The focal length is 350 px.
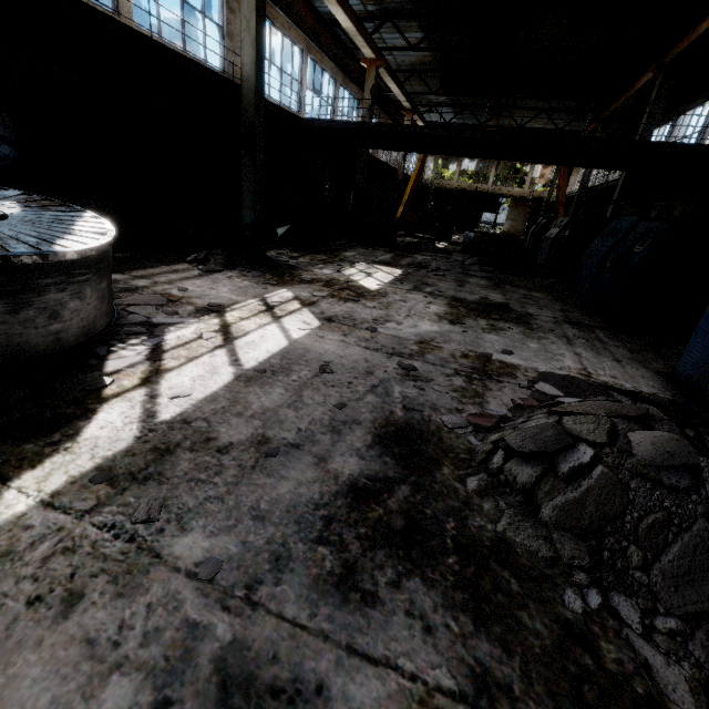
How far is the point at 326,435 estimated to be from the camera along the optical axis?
2.40 m

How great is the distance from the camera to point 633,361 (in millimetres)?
4582

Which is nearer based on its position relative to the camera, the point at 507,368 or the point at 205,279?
the point at 507,368

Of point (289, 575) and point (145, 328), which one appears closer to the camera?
point (289, 575)

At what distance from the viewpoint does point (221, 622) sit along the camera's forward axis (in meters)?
1.31

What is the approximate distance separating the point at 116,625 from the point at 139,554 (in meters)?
0.28

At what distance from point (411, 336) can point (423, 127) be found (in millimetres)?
10841

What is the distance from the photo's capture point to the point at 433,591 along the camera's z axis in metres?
1.51

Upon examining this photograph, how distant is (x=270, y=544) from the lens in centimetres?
162

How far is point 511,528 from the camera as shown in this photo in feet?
6.09

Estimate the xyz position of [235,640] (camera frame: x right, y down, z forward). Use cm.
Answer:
(-42, 102, 126)

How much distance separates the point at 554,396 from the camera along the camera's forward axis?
132 inches

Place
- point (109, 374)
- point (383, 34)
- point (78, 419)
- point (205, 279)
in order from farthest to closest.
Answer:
point (383, 34) > point (205, 279) > point (109, 374) > point (78, 419)

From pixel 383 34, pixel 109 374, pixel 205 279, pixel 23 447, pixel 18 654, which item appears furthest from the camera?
pixel 383 34

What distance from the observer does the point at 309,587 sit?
1.46 metres

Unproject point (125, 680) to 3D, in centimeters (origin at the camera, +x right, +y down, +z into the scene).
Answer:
(-73, 104, 113)

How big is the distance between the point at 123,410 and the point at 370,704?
7.12 feet

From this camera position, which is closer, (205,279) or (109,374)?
(109,374)

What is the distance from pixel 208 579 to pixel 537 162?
60.3ft

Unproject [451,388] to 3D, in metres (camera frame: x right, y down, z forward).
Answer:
(0.89, 0.31, 3.27)

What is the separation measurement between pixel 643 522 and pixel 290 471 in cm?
183

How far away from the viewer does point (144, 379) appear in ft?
9.12

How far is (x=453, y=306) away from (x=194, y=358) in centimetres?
442
